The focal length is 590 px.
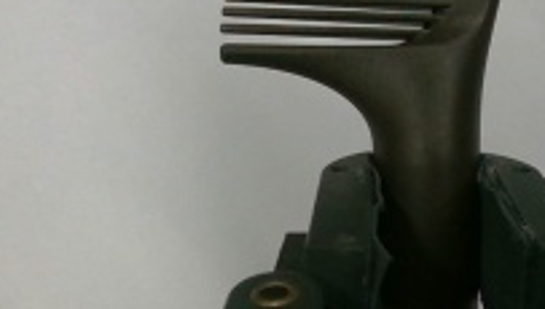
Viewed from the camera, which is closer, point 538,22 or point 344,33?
point 344,33

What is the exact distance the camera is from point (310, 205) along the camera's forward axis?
18.2 centimetres

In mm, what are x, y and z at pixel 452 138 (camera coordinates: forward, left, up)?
(89, -28, 3)

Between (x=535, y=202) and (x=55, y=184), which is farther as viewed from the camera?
(x=55, y=184)

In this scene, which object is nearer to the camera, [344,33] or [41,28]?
[344,33]

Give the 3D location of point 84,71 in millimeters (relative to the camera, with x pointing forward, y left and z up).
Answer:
(210, 61, 28)

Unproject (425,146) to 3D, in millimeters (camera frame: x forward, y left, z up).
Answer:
(89, -24, 1)

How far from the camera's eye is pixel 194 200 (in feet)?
0.61

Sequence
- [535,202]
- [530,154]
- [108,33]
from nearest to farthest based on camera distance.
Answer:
[535,202], [530,154], [108,33]

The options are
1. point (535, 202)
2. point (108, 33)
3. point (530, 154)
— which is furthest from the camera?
point (108, 33)

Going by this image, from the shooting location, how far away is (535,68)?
0.621 ft

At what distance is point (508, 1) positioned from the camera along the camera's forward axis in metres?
0.20

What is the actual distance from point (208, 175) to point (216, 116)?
2.1 cm

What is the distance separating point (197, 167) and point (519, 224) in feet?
0.43

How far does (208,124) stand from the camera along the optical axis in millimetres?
197

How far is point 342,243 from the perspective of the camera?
74 millimetres

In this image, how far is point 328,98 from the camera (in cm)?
19.5

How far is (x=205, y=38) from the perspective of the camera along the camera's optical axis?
21.0cm

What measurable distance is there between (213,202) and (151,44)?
63mm

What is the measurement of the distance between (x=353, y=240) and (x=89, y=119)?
0.482ft

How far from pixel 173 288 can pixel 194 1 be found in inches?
3.98

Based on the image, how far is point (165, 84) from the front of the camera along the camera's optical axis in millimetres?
204

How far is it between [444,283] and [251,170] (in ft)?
0.35
